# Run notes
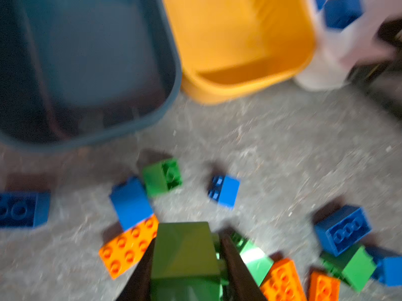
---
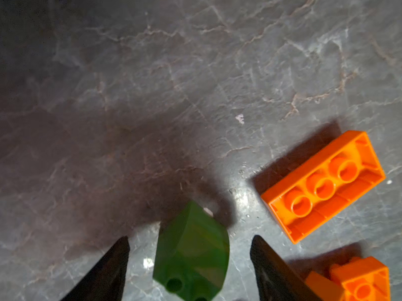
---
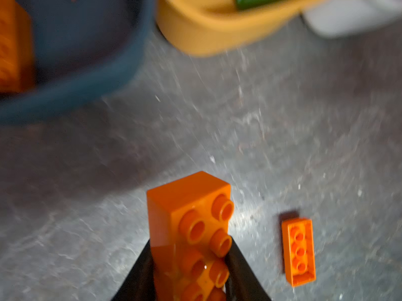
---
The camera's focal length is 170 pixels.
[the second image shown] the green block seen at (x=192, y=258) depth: 8.2 cm
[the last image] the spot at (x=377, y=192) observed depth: 24.6 cm
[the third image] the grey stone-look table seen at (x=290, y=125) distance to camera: 20.6 cm
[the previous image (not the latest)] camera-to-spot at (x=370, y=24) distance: 10.2 cm
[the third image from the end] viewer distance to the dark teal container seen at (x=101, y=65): 19.9 cm
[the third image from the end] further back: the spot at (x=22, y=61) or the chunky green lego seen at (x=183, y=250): the spot at (x=22, y=61)
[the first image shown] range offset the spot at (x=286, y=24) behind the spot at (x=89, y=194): 3.3 cm
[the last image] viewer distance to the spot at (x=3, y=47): 11.2 cm
